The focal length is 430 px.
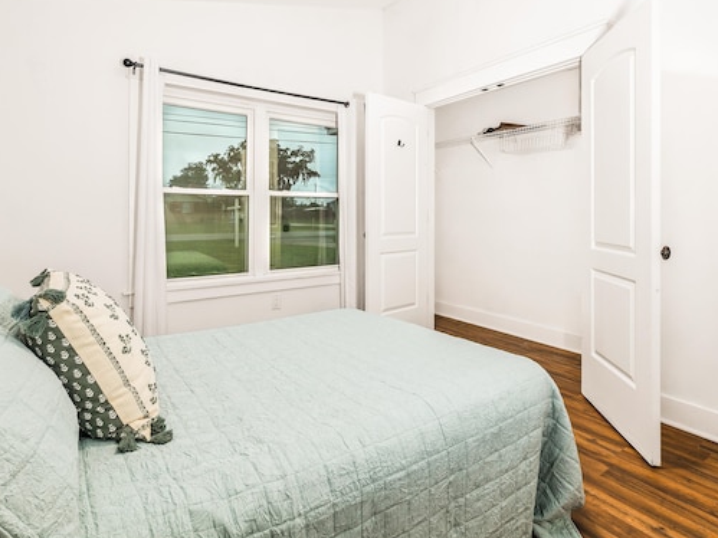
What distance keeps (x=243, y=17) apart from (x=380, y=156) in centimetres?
153

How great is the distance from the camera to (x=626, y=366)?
7.40 ft

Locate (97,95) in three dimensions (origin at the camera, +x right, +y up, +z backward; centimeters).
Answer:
(-176, 116, -284)

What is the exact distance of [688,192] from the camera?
7.50 ft

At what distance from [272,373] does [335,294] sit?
2551 mm

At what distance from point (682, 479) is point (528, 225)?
2.61 m

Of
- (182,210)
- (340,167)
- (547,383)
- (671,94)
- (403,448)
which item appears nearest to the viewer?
(403,448)

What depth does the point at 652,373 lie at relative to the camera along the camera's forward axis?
2.03m

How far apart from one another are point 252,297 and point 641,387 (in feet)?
8.89

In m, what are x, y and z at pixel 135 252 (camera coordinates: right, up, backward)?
(-1.55, 0.12, -2.96)

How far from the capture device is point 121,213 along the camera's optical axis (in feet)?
9.73

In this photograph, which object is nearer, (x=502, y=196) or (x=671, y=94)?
(x=671, y=94)

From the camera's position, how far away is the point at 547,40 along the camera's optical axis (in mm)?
2783

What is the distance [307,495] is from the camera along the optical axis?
92cm

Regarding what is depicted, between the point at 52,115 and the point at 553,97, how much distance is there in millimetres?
3925

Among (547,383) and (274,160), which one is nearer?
(547,383)

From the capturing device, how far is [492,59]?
3.13 metres

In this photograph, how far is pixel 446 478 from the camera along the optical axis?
1158mm

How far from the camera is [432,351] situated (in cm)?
168

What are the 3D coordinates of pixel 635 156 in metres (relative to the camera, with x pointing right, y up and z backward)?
(1.38, 0.56, -2.15)

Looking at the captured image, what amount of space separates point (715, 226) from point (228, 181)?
3.20 metres

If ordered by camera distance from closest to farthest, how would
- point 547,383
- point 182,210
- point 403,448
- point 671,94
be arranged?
point 403,448 < point 547,383 < point 671,94 < point 182,210

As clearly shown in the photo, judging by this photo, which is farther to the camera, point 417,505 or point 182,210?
point 182,210
